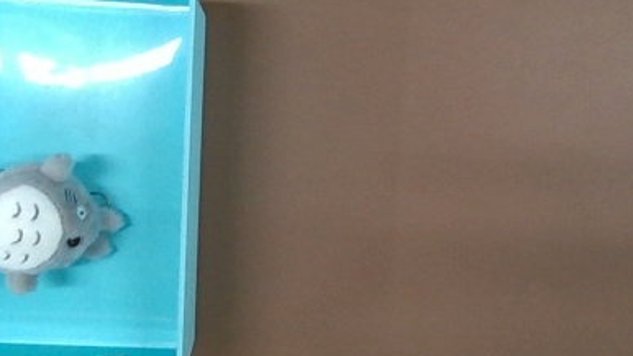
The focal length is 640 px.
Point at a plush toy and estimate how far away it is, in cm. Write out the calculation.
Location: (36, 223)
Opposite edges: (15, 166), (64, 266)
Apparent size = √((64 - 15)² + (266 - 166)²) = 111 px
Physical size ≈ 8.7 cm
Depth = focal length × physical size / apparent size = 640 × 8.7 / 111 = 50.2 cm
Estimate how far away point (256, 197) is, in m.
0.557
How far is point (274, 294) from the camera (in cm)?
56.6
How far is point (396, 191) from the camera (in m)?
0.565
